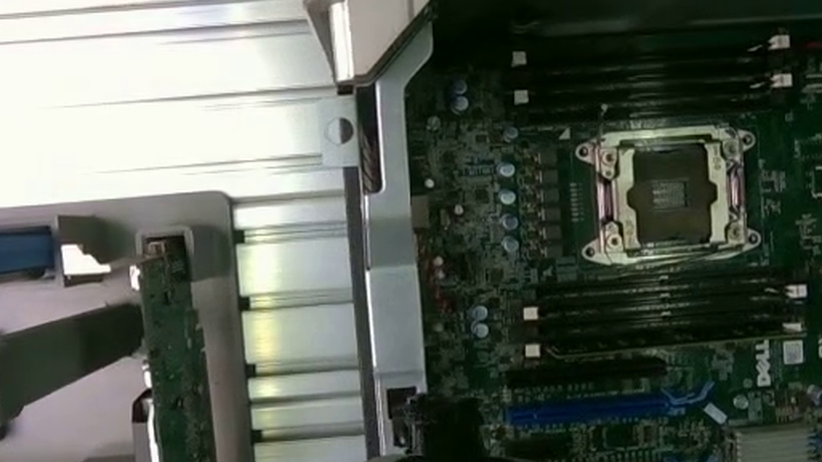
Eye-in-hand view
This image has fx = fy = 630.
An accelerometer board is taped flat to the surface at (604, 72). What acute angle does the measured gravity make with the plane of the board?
85°
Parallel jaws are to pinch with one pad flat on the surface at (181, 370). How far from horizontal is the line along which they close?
2°
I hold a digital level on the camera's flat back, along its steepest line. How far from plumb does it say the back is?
89°
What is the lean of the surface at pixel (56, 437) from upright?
88°
